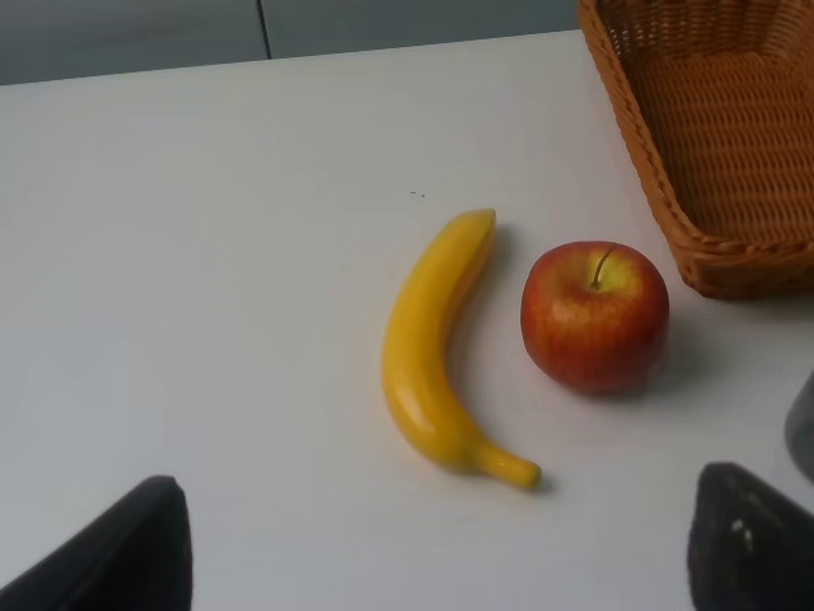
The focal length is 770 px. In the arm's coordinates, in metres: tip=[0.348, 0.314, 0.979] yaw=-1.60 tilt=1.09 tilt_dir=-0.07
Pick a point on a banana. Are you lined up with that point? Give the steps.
Banana: at (434, 350)
Where the gripper would land, going straight down: below the image
Error right in the image ≈ 0.026 m
Error up in the image ≈ 0.198 m
Image right, in the arm's axes = (cos(yaw), sin(yaw)) = (cos(-1.60), sin(-1.60)) = (-0.029, -1.000)
Image up, in the arm's axes = (-sin(yaw), cos(yaw)) = (1.000, -0.029)
Move = error right * image right + error up * image up = 0.026 * (-0.029, -1.000) + 0.198 * (1.000, -0.029) = (0.197, -0.032) m
Goal = tip + move = (0.348, 0.314) + (0.197, -0.032) = (0.545, 0.282) m
Length of the move = sqrt(0.197^2 + (-0.032)^2) = 0.200 m
Lined up (within 0.02 m)? 0.200 >= 0.02, so no
